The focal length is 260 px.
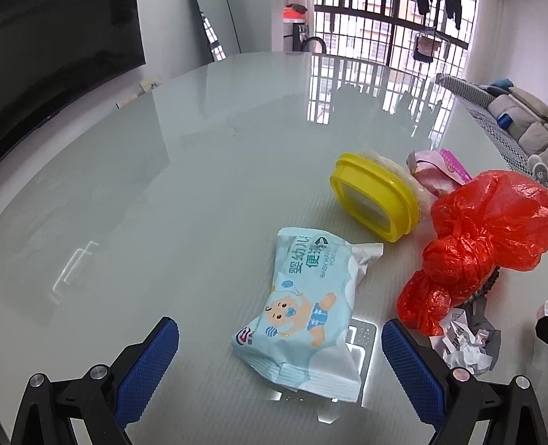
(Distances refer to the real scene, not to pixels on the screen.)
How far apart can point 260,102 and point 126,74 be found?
1.311 metres

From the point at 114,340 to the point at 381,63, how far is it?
404.9 cm

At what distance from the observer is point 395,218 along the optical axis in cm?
14.9

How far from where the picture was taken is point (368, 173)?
154 mm

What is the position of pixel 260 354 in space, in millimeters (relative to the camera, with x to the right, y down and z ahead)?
(-8, 69, 121)

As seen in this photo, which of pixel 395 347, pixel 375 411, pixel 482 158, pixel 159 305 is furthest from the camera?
pixel 482 158

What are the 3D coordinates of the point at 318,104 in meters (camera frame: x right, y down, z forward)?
(0.075, -0.208, 0.407)

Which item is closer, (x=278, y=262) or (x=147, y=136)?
(x=278, y=262)

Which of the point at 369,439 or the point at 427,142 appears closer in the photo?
the point at 369,439

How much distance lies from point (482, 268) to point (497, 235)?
2.4 cm

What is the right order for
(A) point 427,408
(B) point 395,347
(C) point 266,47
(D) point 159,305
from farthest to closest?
1. (C) point 266,47
2. (D) point 159,305
3. (B) point 395,347
4. (A) point 427,408

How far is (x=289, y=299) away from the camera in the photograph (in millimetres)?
134

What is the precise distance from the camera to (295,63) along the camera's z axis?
2.251 feet

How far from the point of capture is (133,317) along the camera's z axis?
0.151m

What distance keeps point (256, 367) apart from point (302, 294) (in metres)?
0.048

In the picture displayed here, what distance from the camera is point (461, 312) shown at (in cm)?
12.5

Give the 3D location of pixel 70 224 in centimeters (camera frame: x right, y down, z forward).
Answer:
(-23.1, -0.5, 22.0)

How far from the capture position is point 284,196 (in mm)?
234

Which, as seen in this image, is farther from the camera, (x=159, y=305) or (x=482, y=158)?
(x=482, y=158)

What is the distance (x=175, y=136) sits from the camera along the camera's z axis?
13.13 inches

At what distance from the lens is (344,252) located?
145mm

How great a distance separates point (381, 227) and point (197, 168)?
0.199m

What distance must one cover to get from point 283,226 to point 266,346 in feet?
0.353
